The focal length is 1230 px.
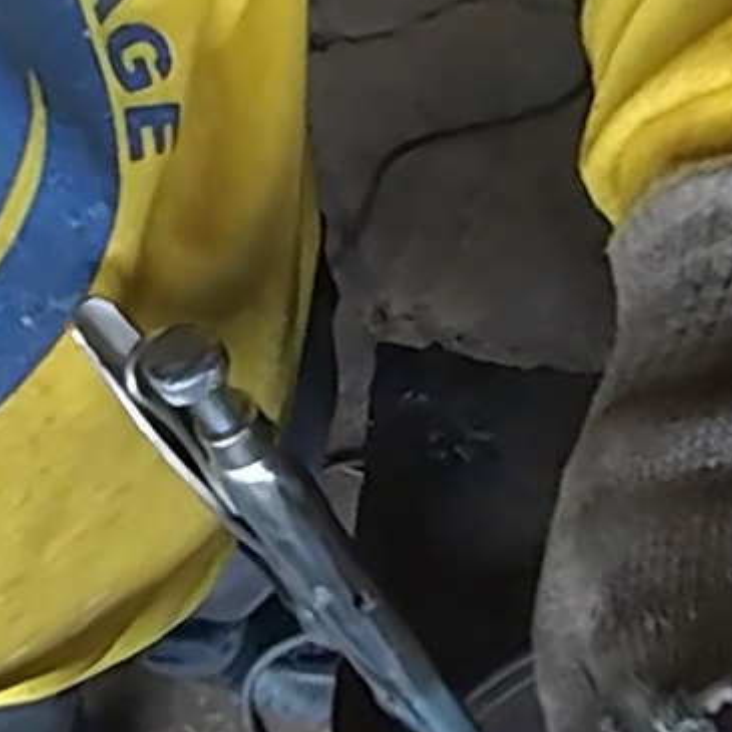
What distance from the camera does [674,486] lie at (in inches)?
7.77

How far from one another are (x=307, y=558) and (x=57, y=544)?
68 mm

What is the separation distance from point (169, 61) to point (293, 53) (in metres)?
0.043

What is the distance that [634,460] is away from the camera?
204 mm

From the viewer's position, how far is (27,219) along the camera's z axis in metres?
0.235

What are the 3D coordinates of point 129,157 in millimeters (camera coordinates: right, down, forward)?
(-47, -41, 243)

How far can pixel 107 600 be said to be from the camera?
325mm

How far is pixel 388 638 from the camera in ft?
0.894

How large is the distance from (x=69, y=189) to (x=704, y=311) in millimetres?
121

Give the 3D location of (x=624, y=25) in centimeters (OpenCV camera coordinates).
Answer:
(5.1, -6.8, 24.2)

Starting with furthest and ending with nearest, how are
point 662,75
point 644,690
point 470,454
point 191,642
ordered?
point 191,642, point 470,454, point 662,75, point 644,690

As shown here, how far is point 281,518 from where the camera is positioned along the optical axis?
23.6cm

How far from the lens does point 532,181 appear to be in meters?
1.439

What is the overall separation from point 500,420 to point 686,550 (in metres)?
0.206

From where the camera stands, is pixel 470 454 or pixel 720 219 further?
pixel 470 454

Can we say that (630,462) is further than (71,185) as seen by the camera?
No

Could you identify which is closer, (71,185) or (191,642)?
(71,185)

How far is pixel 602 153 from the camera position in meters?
0.246

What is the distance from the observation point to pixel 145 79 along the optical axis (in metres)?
0.244

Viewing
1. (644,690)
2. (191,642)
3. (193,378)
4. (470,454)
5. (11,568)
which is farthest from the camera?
(191,642)

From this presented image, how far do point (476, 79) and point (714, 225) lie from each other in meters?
1.270

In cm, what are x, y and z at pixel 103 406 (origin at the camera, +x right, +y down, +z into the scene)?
(-5.5, 0.8, 26.0)

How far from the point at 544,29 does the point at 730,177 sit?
4.254 ft
